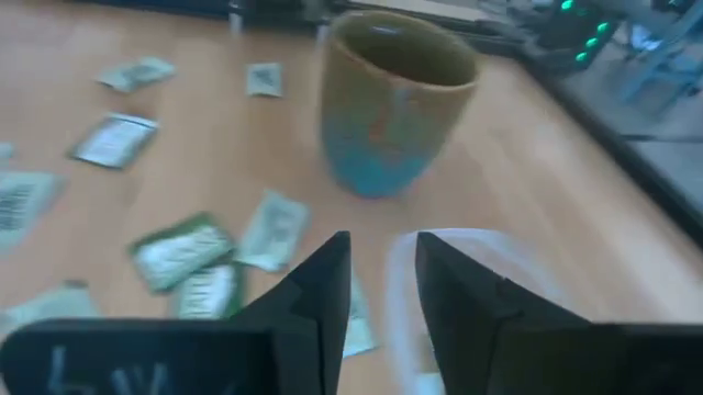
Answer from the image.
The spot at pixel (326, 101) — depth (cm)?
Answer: 22
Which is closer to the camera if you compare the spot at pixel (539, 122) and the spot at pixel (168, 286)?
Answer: spot at pixel (168, 286)
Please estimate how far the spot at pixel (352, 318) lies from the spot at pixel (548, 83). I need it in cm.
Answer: 47
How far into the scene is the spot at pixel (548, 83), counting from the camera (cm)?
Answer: 51
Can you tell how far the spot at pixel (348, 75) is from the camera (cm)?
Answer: 20
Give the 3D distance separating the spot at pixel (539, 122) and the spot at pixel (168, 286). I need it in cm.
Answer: 44
